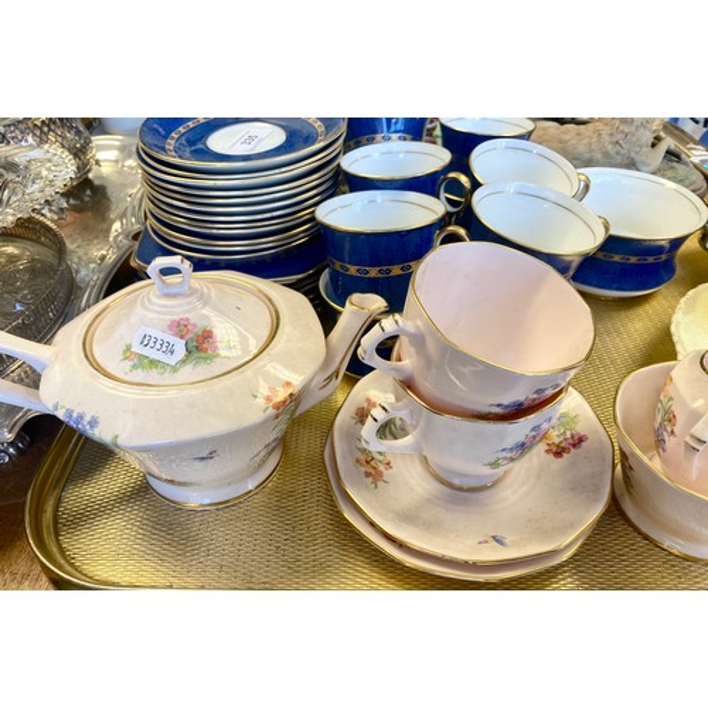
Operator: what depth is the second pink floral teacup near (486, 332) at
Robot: 49.2 cm
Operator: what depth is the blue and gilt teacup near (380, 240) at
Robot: 48.8 cm
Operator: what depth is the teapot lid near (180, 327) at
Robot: 42.2 cm
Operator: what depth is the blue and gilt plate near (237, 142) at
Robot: 55.5 cm
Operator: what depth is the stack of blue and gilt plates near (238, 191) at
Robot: 52.3 cm
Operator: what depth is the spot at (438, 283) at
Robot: 46.9 cm
